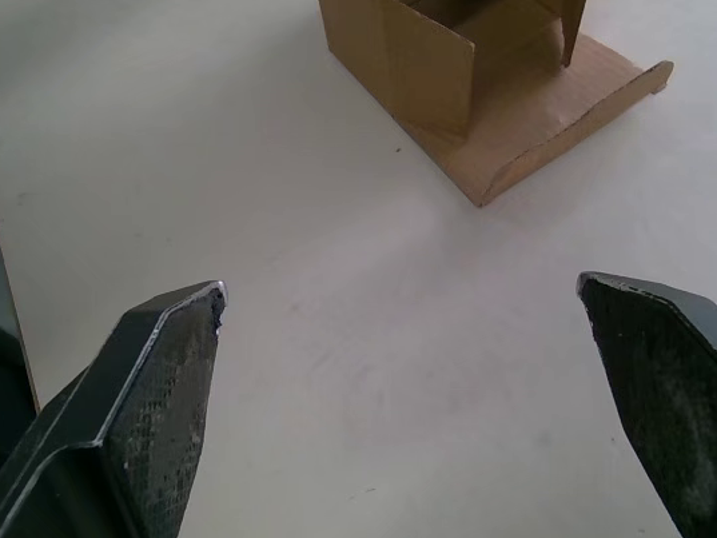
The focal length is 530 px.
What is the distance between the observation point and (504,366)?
188 millimetres

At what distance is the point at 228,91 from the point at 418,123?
11.0cm

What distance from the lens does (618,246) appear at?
202mm

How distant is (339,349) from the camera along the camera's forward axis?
20.5 centimetres

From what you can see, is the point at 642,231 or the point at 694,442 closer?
the point at 694,442

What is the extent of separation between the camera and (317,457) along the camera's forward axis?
187mm

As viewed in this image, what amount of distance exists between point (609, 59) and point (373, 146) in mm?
118

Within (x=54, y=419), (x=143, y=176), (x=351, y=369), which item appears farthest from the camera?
(x=143, y=176)

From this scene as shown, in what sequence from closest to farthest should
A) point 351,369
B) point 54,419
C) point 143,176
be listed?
point 54,419
point 351,369
point 143,176

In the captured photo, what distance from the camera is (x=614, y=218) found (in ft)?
0.684

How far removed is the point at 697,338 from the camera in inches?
2.70

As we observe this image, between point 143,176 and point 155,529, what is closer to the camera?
point 155,529

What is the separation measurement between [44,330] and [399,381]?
0.539ft

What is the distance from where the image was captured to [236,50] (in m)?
0.303

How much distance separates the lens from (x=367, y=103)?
0.265 m

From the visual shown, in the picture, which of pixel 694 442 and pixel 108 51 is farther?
pixel 108 51

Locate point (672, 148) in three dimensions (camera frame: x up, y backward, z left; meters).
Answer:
(0.051, -0.218, -0.132)

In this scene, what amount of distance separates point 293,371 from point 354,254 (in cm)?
5.5

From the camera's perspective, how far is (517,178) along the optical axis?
0.729 feet

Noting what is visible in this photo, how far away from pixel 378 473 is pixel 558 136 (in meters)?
0.149

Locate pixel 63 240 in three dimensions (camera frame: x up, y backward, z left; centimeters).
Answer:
(1.4, -26.3, 14.7)

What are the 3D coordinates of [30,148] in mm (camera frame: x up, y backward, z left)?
(69, -301, 188)

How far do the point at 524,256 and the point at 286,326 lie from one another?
3.90 inches
